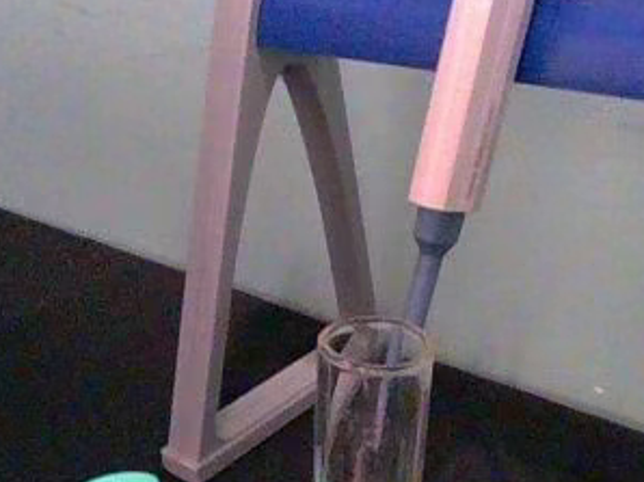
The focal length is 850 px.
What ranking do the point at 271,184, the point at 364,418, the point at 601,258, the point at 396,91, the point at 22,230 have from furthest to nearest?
the point at 22,230, the point at 271,184, the point at 396,91, the point at 601,258, the point at 364,418

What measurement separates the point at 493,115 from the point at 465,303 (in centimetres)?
22.3

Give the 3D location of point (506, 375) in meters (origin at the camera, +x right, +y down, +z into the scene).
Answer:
(0.108, 0.078, 0.493)

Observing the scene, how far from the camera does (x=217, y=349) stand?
15.65 inches

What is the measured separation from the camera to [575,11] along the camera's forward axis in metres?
0.286

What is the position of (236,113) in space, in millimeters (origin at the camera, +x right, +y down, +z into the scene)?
(-37, -55, 373)

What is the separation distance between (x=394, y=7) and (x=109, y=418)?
0.886 feet

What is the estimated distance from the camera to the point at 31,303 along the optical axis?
59.2cm

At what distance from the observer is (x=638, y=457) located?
42.5cm

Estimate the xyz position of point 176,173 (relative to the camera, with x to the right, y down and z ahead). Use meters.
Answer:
(-0.106, -0.048, 0.622)

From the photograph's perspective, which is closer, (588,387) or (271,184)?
(588,387)

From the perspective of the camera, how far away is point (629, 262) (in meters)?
0.429

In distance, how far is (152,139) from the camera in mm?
625

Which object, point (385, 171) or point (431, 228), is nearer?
point (431, 228)

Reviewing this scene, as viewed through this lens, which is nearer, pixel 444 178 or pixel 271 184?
pixel 444 178

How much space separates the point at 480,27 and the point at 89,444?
0.293m

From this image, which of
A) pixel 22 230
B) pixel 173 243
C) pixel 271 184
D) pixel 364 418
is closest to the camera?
pixel 364 418

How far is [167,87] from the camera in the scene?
59.8 centimetres

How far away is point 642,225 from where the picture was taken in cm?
41.8

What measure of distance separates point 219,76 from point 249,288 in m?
0.252

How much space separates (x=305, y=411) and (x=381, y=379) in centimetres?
36.0

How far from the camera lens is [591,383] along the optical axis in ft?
1.516

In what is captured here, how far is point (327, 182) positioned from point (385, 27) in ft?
0.422
